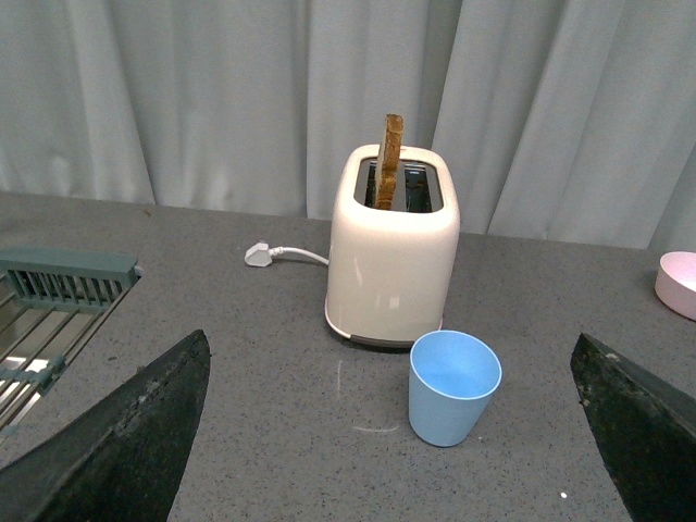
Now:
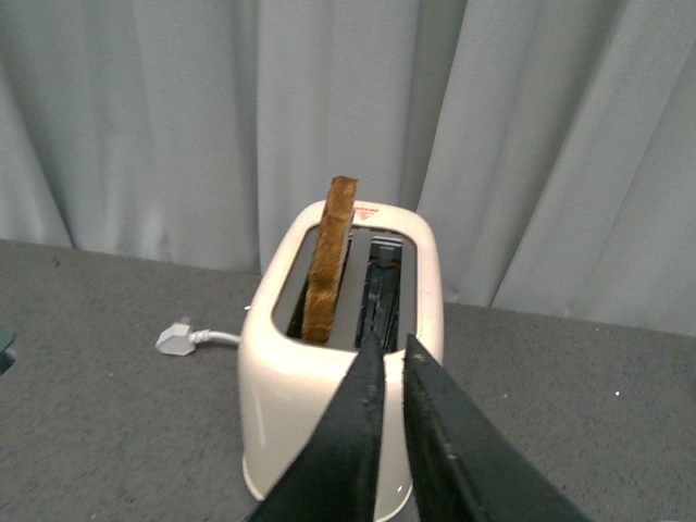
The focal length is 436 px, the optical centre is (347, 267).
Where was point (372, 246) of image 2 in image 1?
[405, 170]
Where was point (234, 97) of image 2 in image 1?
[292, 77]
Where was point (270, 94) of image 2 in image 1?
[320, 73]
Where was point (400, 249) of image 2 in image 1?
[424, 172]
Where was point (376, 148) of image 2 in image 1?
[399, 111]
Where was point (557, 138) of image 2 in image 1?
[530, 98]
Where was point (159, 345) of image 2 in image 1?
[247, 258]
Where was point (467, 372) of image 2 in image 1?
[471, 272]
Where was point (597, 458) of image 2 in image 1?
[565, 316]
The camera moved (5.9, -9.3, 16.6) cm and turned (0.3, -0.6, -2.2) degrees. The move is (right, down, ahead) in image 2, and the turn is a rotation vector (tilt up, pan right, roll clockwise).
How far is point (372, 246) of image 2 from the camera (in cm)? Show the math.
In image 1: (405, 170)
Lens distortion: small
Without the rotation = (405, 170) rotated by (-0.3, 0.6, 2.2) degrees = (413, 175)
Disparity in y = 175 - 246 = -71 px
Pixels from centre = 175 - 267 = -92 px
Depth = (focal length * move down - pixels from centre * move ahead) / disparity = (436 * (-9.3) - (-92) * 16.6) / (-71) = (-4054.8 - (-1527.2)) / (-71) = -2527.6 / (-71) = 35.6 cm
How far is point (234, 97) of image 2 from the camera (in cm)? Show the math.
In image 1: (292, 77)
Lens distortion: small
Without the rotation = (292, 77) rotated by (-0.3, 0.6, 2.2) degrees = (304, 78)
Disparity in x = 304 - 234 = 70 px
Pixels from centre = 304 - 347 = -43 px
Depth = (focal length * move right - pixels from centre * move ahead) / disparity = (436 * 5.9 - (-43) * 16.6) / 70 = (2572.4 - (-713.8)) / 70 = 3286.2 / 70 = 46.9 cm
